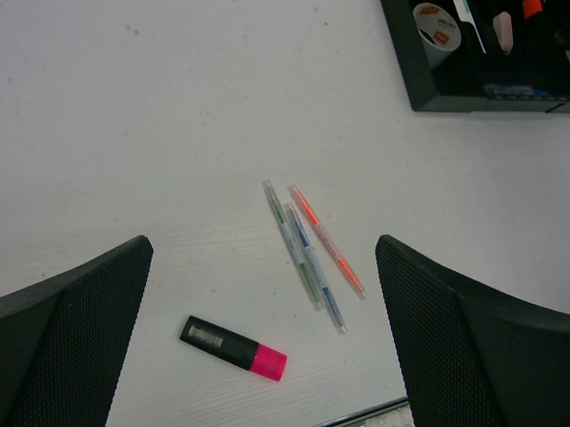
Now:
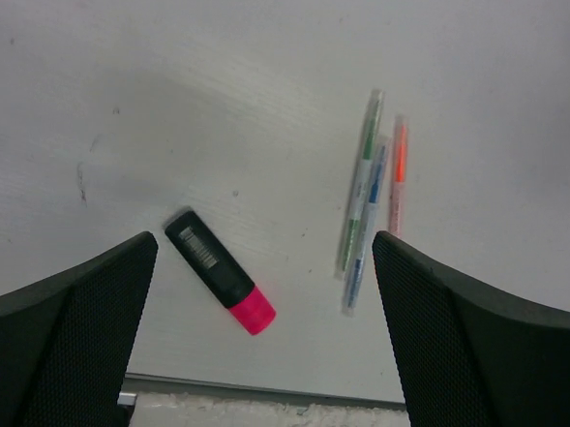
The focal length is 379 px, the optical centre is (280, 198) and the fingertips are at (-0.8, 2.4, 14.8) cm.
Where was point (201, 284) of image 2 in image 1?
[219, 361]
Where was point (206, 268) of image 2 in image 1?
[218, 347]
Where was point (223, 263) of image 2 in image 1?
[228, 339]
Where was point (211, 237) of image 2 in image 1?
[211, 325]
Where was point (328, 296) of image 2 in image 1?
[320, 325]
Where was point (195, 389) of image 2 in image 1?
out of view
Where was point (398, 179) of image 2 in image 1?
[314, 222]
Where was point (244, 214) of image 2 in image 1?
[226, 301]
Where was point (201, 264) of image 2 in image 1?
[213, 346]
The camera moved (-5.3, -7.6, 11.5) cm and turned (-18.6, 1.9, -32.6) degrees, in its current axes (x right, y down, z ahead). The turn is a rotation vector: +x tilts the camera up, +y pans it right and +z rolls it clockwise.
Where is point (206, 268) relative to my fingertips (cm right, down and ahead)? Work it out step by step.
Match in image 1: (218, 347)
Lens distortion: small
With the camera's turn undone = (218, 347) rotated by (18.6, -1.9, 32.6) degrees = (175, 167)
Disparity in y = 167 - 268 = -101 px
Pixels from centre = 167 - 198 = -31 px
Depth = (focal length * move down - pixels from centre * move ahead) / disparity = (379 * (-7.6) - (-31) * 11.5) / (-101) = (-2880.4 - (-356.5)) / (-101) = -2523.9 / (-101) = 25.0 cm
Right of the camera = (x - centre x) * depth / focal length = (206 - 280) * 25.0 / 379 = -4.9 cm
Down from the camera = (y - centre y) * depth / focal length = (268 - 198) * 25.0 / 379 = 4.6 cm
Offset = (right, down, depth) - fingertips = (-4.9, 4.6, 25.0) - (-0.8, 2.4, 14.8) = (-4.1, 2.2, 10.2) cm
Between the fingers? no
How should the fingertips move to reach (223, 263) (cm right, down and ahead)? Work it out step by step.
Match in image 1: (228, 339)
Lens distortion: small
With the camera's turn undone = (228, 339) rotated by (18.6, -1.9, 32.6) degrees = (187, 166)
Disparity in y = 166 - 263 = -97 px
Pixels from centre = 166 - 198 = -32 px
Depth = (focal length * move down - pixels from centre * move ahead) / disparity = (379 * (-7.6) - (-32) * 11.5) / (-97) = (-2880.4 - (-368)) / (-97) = -2512.4 / (-97) = 25.9 cm
Right of the camera = (x - centre x) * depth / focal length = (223 - 280) * 25.9 / 379 = -3.9 cm
Down from the camera = (y - centre y) * depth / focal length = (263 - 198) * 25.9 / 379 = 4.4 cm
Offset = (right, down, depth) - fingertips = (-3.9, 4.4, 25.9) - (-0.8, 2.4, 14.8) = (-3.1, 2.0, 11.1) cm
Between the fingers? no
